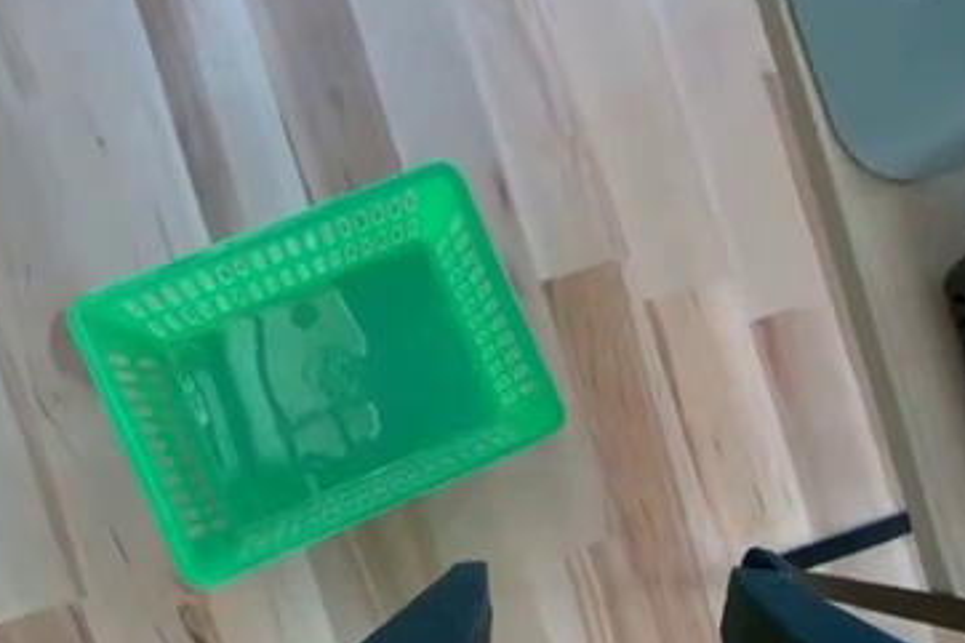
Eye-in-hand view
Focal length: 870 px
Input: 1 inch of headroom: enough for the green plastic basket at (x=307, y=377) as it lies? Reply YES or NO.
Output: NO.
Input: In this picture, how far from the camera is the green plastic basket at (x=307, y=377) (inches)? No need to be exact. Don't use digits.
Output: Fifteen inches.
